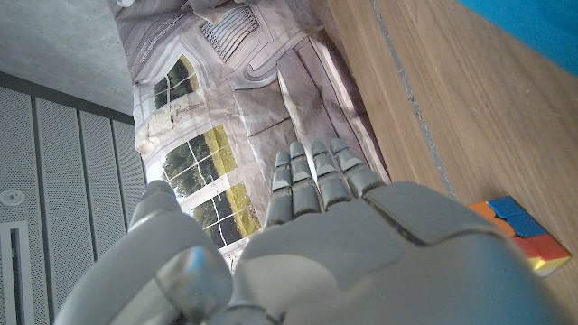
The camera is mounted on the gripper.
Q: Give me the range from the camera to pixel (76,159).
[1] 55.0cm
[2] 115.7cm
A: [2] 115.7cm
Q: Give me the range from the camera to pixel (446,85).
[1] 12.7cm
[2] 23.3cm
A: [2] 23.3cm
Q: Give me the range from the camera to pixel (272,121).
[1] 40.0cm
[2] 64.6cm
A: [2] 64.6cm
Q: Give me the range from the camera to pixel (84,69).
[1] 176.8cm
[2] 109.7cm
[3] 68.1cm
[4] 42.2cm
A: [2] 109.7cm
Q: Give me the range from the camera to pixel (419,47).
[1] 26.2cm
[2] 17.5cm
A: [1] 26.2cm
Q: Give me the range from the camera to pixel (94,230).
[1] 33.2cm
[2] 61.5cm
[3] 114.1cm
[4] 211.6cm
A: [3] 114.1cm
